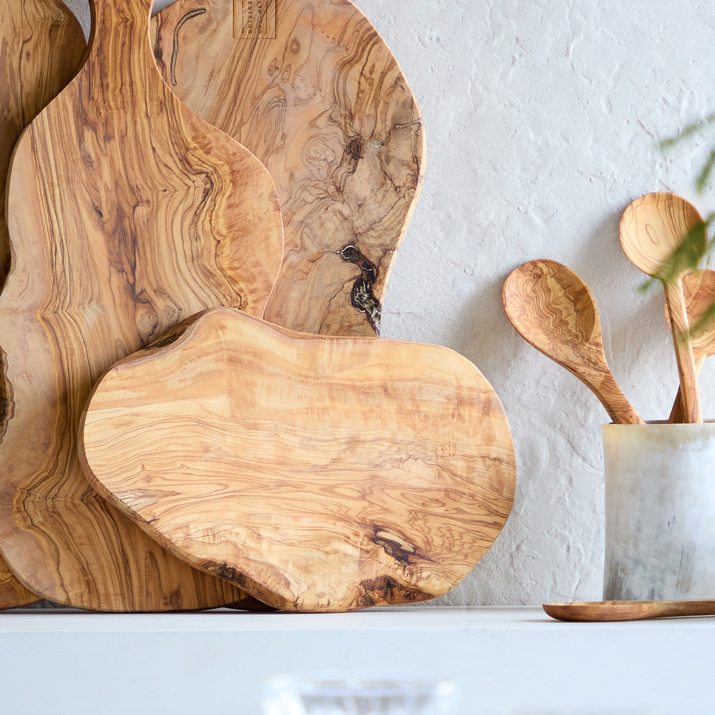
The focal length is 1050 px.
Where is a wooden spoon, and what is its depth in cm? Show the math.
Position in the image: (654, 258)
Opposite edges: (652, 194), (697, 421)
Size in pixels = √((697 − 652)² + (421 − 194)²) = 231 px
True size ≈ 16.5 cm
Distance from the camera = focal length × true size / size in pixels = 1050 × 16.5 / 231 = 75.0 cm
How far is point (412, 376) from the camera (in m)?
0.697
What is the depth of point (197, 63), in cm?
73.8
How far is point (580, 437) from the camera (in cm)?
75.5
